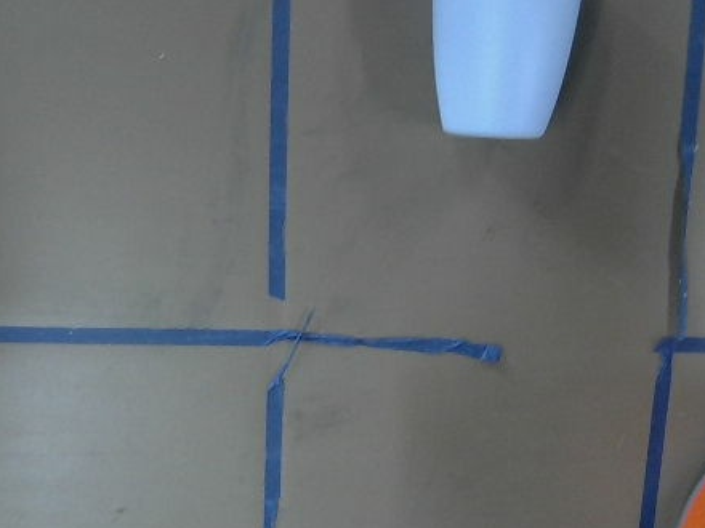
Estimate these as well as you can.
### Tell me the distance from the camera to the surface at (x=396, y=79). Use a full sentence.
The surface at (x=396, y=79) sits 429 mm from the camera.

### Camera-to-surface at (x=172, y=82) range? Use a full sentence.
The surface at (x=172, y=82) appears at a camera distance of 420 mm.

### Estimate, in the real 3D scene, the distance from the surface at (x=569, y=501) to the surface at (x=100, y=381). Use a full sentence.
distance from the surface at (x=569, y=501) to the surface at (x=100, y=381) is roughly 298 mm

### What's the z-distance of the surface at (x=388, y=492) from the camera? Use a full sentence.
Relative to the camera, the surface at (x=388, y=492) sits at a depth of 453 mm.

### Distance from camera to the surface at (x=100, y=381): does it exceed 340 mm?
Yes

